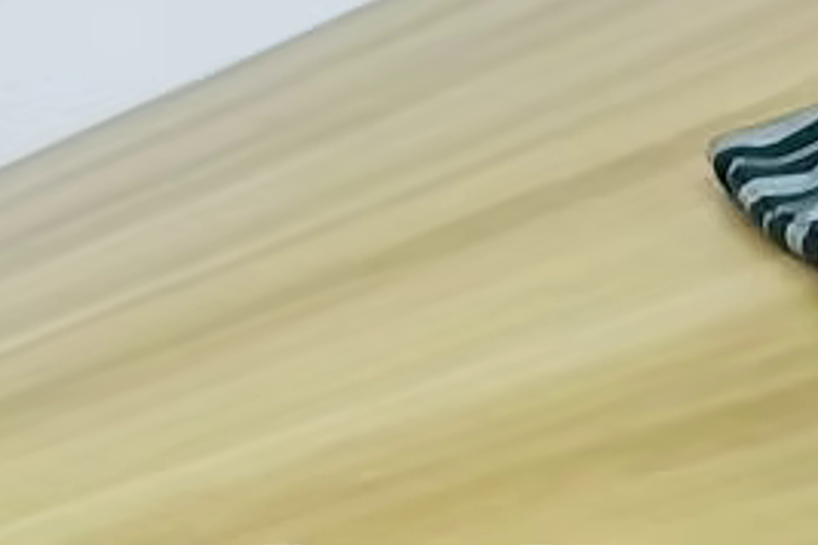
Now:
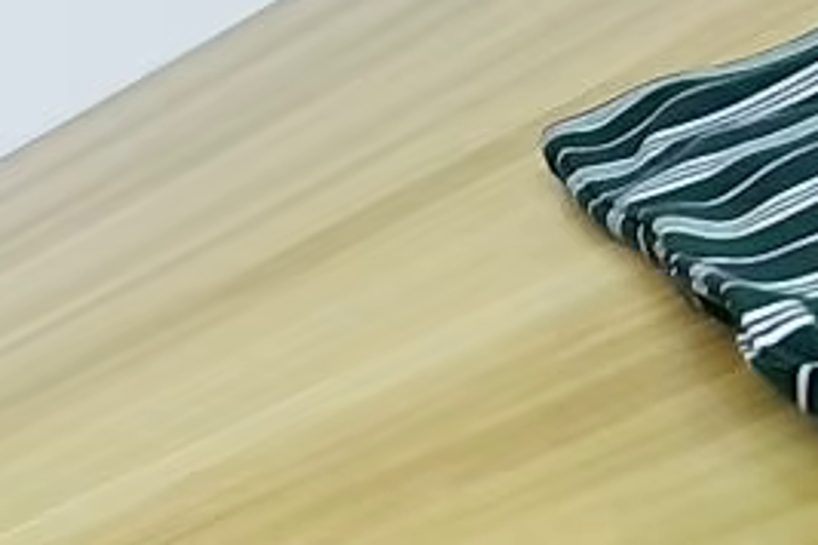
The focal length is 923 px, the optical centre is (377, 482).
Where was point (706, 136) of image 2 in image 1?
out of view
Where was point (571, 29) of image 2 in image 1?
[729, 45]
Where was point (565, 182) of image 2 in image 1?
[734, 193]
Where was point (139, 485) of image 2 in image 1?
[283, 446]
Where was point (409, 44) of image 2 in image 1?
[551, 46]
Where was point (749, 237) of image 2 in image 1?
out of view
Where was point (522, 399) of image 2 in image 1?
[693, 399]
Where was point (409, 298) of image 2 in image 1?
[564, 292]
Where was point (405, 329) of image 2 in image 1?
[563, 321]
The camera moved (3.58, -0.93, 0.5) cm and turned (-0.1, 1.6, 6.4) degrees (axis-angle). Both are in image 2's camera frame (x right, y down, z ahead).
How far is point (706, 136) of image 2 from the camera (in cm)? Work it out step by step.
In image 1: out of view, so can't triangulate
Depth by eye ≈ 28.7 cm
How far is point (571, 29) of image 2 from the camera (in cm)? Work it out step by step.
In image 1: (729, 45)
Lens distortion: small
With the camera's turn undone = (729, 45) rotated by (0.1, -1.6, -6.4) degrees = (650, 12)
Shift in x = 650 - 571 = 79 px
Pixels from centre = 650 - 377 = 273 px
Depth = (focal length · move right - pixels from centre · move ahead) / shift = (923 · 3.58 - 273 · 0.5) / 79 = (3304.34 - 136.5) / 79 = 3167.84 / 79 = 40.1 cm
